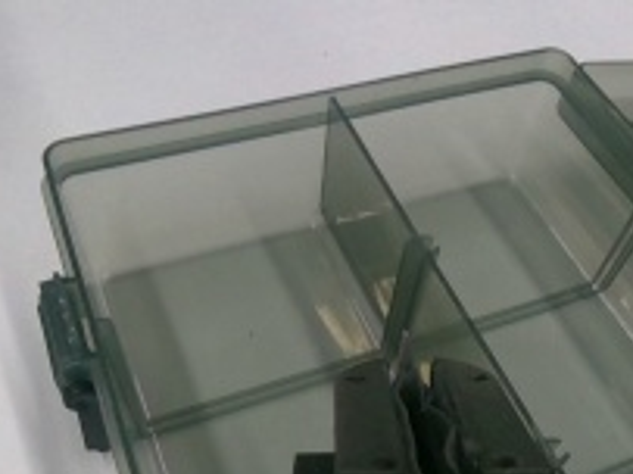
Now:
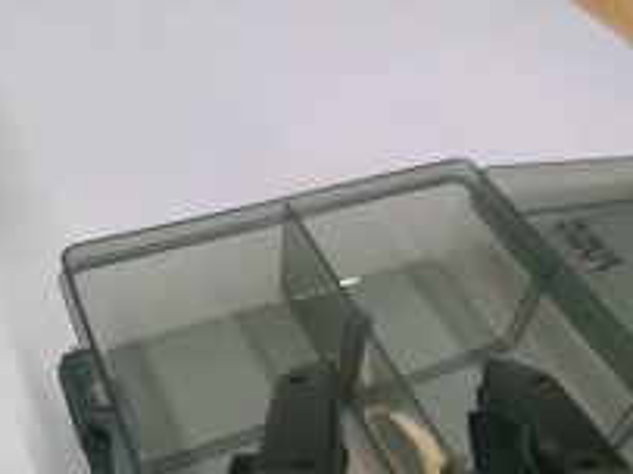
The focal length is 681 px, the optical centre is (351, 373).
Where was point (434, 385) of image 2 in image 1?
[509, 333]
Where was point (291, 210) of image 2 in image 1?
[338, 107]
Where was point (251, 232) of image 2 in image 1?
[285, 134]
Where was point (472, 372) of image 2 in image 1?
[551, 320]
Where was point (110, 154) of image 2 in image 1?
[121, 40]
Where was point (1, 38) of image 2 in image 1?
out of view
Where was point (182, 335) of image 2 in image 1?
[199, 262]
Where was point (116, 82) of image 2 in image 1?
out of view
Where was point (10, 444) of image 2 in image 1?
out of view
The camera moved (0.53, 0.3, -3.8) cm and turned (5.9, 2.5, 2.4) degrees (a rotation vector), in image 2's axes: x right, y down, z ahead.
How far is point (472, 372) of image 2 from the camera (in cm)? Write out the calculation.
Match in image 1: (551, 320)
Lens distortion: small
With the camera's turn undone = (551, 320) rotated by (-5.9, -2.5, -2.4) degrees = (518, 383)
Disparity in x = 518 − 472 = 46 px
Pixels from centre = 518 − 351 = 167 px
Depth = (focal length × move right − pixels from centre × move ahead) / disparity = (681 × 0.53 − 167 × (-3.8)) / 46 = (360.93 − (-634.6)) / 46 = 995.53 / 46 = 21.6 cm
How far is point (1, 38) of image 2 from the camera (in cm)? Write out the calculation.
Match in image 1: out of view, so can't triangulate
Depth ≈ 30.6 cm
